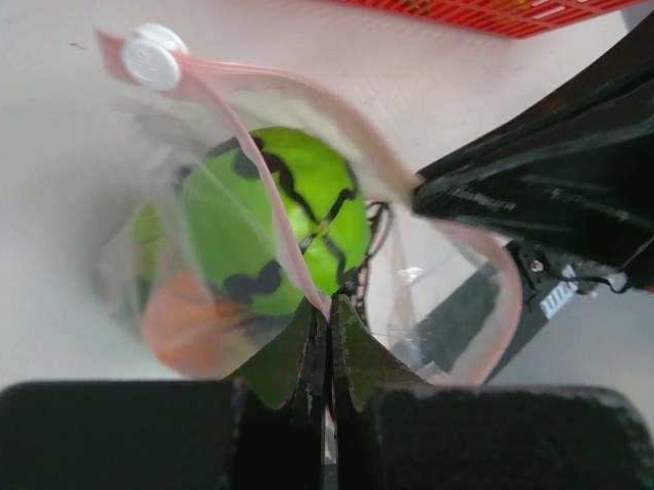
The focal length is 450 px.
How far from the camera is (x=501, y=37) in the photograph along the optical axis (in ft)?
1.740

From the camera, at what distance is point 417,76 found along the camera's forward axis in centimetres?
49.1

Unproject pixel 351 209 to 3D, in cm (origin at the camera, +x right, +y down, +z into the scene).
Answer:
(0.9, -1.3, 17.4)

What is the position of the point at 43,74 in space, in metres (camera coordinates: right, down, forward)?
(-0.228, -0.138, 0.363)

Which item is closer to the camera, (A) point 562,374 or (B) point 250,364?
(B) point 250,364

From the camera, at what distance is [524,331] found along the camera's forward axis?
574 mm

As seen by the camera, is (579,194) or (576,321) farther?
(576,321)

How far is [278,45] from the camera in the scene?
0.432 meters

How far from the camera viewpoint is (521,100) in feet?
1.801

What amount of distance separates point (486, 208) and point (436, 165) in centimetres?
2.4

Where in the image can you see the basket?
(488,12)

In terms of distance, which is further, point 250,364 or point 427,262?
point 427,262

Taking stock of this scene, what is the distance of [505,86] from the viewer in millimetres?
537

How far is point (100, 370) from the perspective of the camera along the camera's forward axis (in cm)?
38.9

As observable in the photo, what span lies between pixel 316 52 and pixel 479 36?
20.8 cm

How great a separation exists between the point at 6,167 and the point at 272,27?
25.9cm

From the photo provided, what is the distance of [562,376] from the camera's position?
613mm

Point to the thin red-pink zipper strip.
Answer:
[276,199]

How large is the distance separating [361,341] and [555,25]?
1.703 ft
